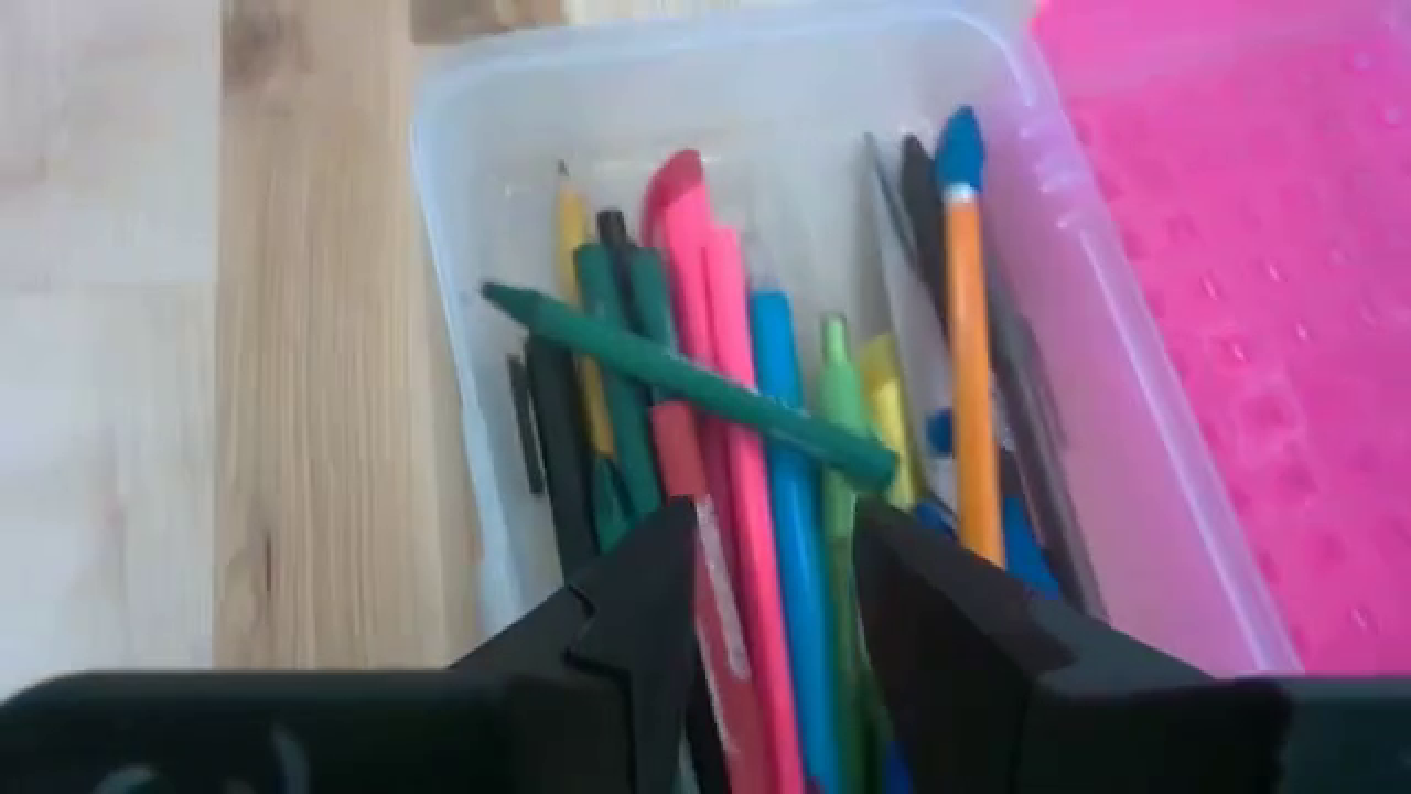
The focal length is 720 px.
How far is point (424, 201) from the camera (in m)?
0.164
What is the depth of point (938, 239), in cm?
16.4
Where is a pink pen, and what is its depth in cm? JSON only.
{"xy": [761, 598], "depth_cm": 13.4}
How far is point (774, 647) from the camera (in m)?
0.132
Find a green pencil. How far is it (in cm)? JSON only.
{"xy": [845, 451], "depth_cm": 13.7}
